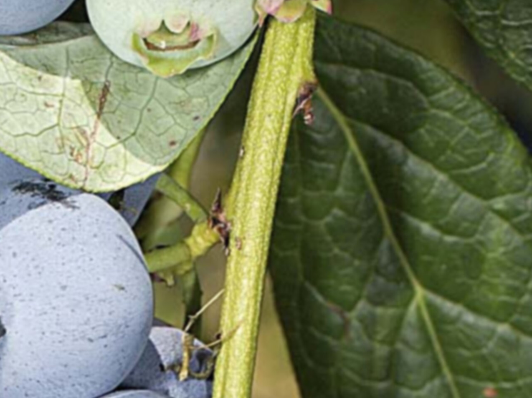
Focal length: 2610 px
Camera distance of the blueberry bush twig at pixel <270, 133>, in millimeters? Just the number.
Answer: 185
